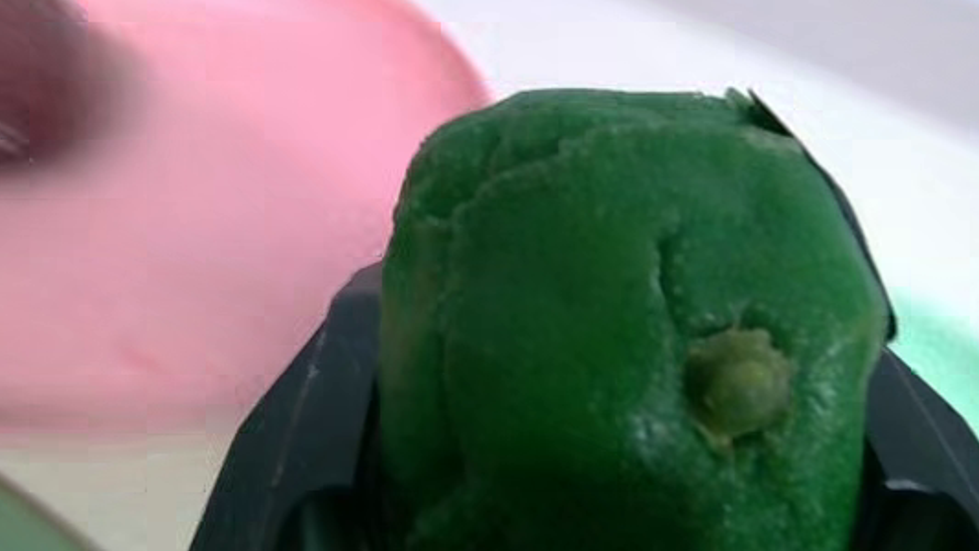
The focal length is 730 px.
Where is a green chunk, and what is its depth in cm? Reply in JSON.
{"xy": [629, 375], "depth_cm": 5.5}
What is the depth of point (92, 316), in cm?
16.5
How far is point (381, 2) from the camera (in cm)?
25.3
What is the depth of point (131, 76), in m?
0.225
